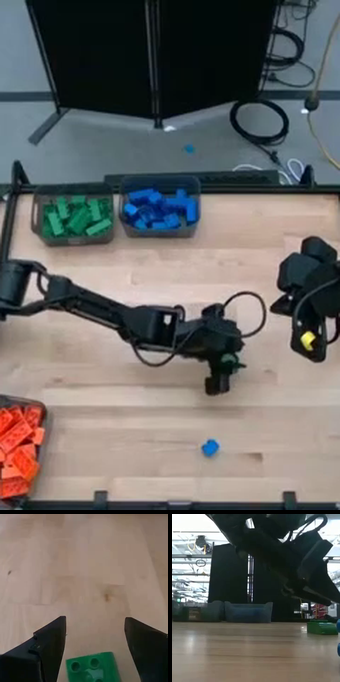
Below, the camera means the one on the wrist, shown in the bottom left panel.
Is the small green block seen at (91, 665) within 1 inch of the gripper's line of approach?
No.
